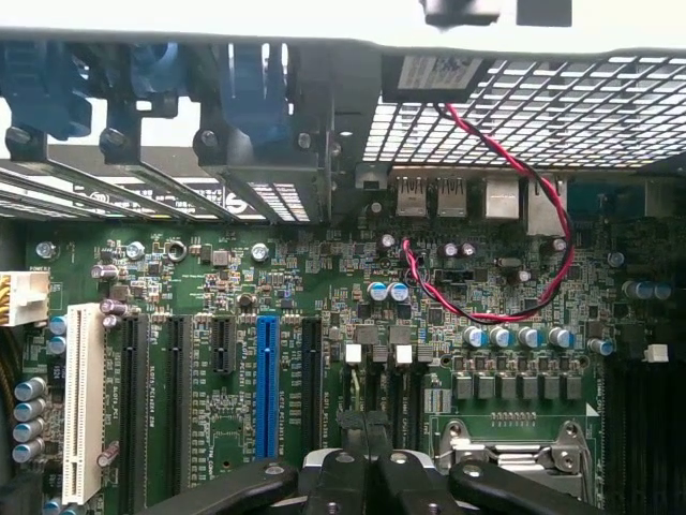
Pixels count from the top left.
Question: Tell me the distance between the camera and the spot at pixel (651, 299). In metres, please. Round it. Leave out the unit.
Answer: 0.21

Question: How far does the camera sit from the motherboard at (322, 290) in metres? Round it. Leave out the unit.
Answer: 0.20

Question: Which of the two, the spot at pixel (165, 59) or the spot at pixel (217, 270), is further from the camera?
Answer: spot at pixel (217, 270)

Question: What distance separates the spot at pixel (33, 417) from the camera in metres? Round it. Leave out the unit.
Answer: 0.19

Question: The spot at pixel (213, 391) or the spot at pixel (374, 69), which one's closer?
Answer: spot at pixel (374, 69)

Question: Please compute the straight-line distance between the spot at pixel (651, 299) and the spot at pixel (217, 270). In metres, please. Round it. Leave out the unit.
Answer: 0.21

